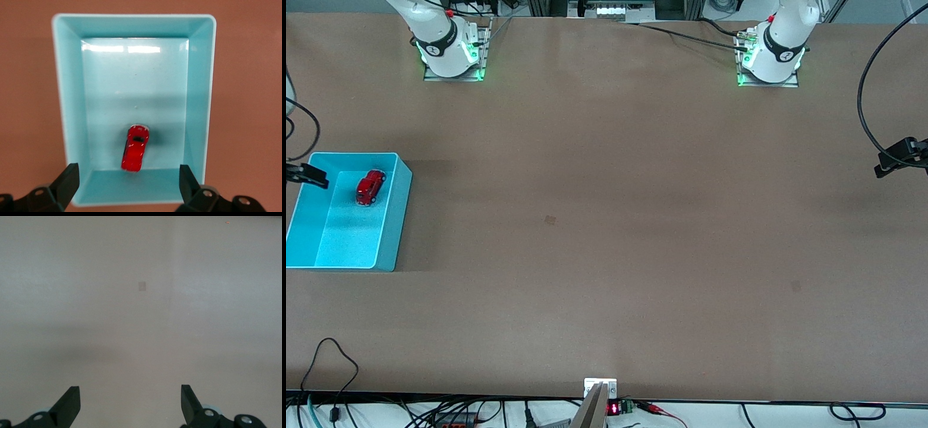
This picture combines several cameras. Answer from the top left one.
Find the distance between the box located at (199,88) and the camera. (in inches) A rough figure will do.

I'd estimate 12 in.

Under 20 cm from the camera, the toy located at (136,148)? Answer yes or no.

no

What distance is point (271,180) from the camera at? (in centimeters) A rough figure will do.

It's about 43 cm away.

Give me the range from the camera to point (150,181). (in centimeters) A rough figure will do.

It's about 36 cm away.

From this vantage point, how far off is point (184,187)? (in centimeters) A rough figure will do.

Around 13 cm.

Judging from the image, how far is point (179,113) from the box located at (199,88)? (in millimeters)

Straight line: 88 mm.

